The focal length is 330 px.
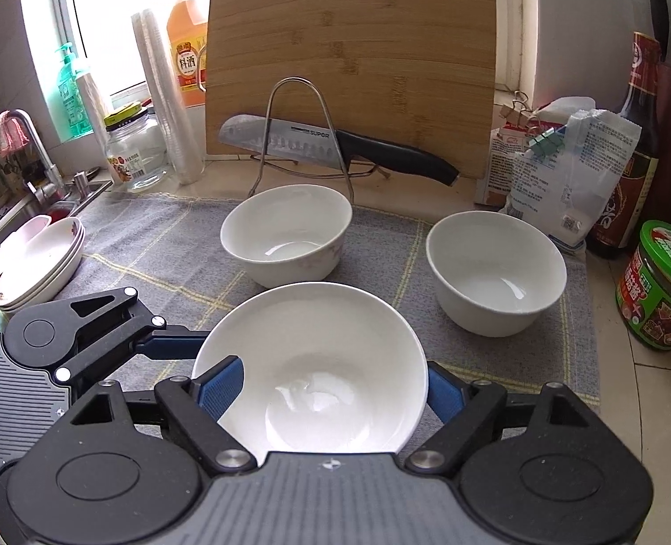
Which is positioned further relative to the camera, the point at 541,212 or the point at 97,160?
the point at 97,160

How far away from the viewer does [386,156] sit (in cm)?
31.3

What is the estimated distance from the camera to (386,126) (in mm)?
318

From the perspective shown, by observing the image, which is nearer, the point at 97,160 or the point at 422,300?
the point at 422,300

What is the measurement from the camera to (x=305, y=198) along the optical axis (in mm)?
309

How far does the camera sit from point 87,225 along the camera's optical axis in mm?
440

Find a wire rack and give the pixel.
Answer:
(270, 130)

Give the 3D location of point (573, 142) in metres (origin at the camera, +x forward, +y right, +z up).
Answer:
(0.231, 0.222, 0.124)

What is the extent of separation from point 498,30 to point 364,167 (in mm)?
309

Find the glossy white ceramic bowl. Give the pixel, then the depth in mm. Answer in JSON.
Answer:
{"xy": [316, 373], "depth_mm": 168}

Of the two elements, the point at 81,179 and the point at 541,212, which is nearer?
the point at 541,212

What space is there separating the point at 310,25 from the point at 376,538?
410mm

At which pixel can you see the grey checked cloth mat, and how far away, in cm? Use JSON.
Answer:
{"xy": [174, 248], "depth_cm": 35.4}

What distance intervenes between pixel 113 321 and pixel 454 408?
0.173 m

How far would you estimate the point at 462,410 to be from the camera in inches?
2.97

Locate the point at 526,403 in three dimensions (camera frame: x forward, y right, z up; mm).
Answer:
(77, 55, -37)

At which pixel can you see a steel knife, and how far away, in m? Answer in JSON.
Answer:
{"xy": [325, 147], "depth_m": 0.342}

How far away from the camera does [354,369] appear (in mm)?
163

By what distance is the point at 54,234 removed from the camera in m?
0.380

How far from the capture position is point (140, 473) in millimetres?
44

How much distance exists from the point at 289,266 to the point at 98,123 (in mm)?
560

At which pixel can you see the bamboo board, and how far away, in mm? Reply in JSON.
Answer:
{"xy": [352, 49], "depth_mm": 293}
